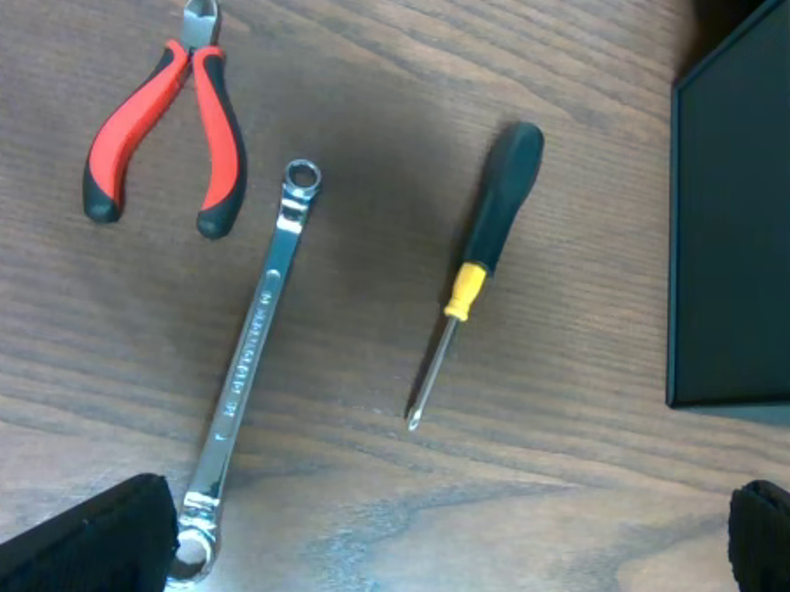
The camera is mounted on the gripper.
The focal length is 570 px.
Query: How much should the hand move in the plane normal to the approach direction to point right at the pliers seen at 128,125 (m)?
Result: left: 0.126m, up: 0.040m
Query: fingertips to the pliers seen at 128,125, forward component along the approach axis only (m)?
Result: 0.158m
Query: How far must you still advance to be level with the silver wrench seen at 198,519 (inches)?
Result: 3.1in
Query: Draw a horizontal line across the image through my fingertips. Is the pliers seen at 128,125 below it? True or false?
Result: false
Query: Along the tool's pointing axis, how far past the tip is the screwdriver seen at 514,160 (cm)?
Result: 19.0cm
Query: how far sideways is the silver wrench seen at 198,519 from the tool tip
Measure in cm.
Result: left: 9.1cm
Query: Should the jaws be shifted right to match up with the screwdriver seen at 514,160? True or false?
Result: true
